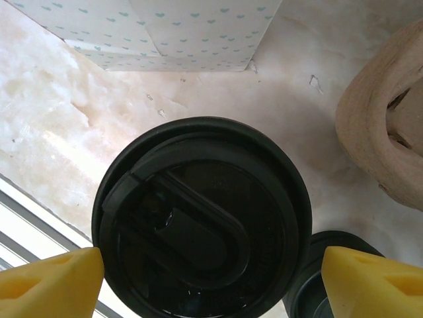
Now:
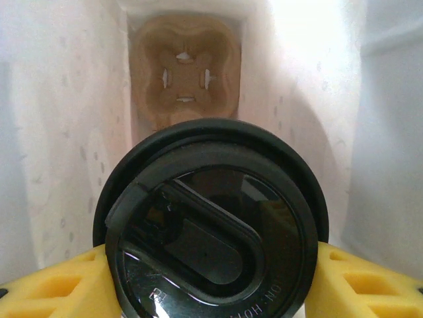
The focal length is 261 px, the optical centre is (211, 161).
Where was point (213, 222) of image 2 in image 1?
moved
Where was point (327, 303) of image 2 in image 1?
on the gripper
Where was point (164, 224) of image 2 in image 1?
moved
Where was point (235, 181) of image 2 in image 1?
moved
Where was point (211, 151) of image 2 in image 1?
moved
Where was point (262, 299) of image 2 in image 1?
moved
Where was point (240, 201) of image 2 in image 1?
moved
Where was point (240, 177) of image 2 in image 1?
moved
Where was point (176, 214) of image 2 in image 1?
moved
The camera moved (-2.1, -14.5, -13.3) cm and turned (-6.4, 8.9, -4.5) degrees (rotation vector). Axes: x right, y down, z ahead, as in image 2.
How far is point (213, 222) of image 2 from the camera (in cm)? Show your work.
Same point in image 1: it moved, so can't triangulate
Depth ≈ 8.5 cm
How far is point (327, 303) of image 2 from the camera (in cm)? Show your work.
Same point in image 1: it moves with the camera, so can't triangulate
Depth ≈ 7.5 cm
